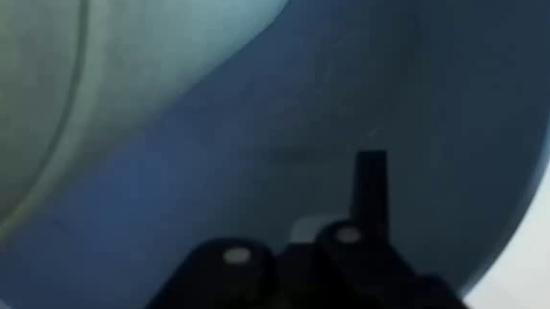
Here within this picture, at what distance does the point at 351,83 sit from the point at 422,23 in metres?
0.031

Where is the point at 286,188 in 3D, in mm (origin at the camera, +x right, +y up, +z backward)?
(4, -10, -219)

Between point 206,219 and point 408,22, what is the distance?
0.275 ft

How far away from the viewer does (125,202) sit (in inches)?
8.59

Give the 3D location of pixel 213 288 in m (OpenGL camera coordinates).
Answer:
(-0.009, -0.020, -0.111)

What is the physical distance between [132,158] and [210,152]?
23 millimetres

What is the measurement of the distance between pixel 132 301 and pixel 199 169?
46 millimetres

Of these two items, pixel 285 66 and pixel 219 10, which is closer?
pixel 219 10

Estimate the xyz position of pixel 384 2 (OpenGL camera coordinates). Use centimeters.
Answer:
(3.2, 4.4, -20.1)

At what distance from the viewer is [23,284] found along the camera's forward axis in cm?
19.6

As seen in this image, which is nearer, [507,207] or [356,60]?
[507,207]

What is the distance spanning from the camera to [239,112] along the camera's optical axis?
0.743ft

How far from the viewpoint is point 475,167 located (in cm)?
16.2

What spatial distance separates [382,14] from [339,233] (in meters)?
0.098

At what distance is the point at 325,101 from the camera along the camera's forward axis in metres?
0.217

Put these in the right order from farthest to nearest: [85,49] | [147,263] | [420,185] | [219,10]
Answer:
[147,263], [420,185], [219,10], [85,49]

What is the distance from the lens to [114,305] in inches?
7.82

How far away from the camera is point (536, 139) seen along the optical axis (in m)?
0.140

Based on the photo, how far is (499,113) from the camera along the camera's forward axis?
15.6 cm

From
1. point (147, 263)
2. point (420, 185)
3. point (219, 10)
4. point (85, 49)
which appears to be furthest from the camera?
point (147, 263)

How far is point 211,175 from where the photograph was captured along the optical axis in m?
0.226

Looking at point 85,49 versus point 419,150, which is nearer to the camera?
point 85,49
